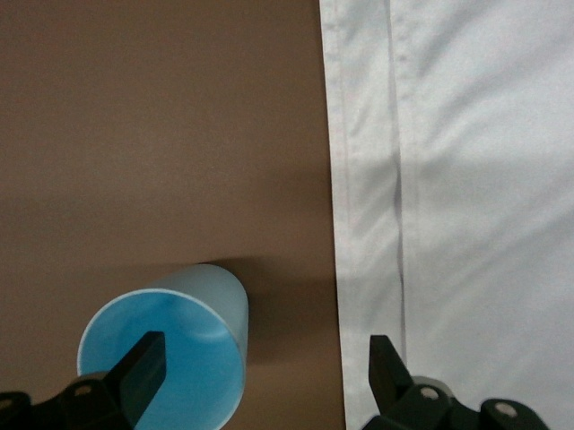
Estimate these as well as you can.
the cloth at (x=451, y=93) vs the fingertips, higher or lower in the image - higher
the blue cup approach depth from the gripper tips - 1.4 inches
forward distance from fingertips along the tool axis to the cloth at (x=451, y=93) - 2.4 inches
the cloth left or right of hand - right
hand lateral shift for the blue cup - 1.7 inches left
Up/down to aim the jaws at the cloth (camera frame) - up
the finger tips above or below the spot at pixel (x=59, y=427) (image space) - above
